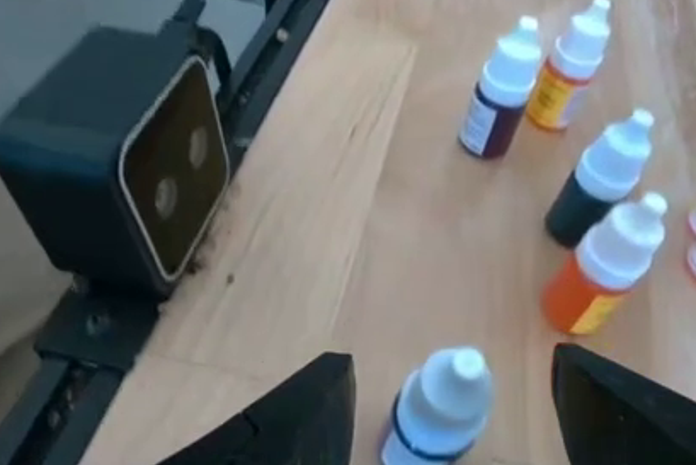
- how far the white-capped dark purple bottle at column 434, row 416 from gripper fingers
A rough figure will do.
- 1 cm
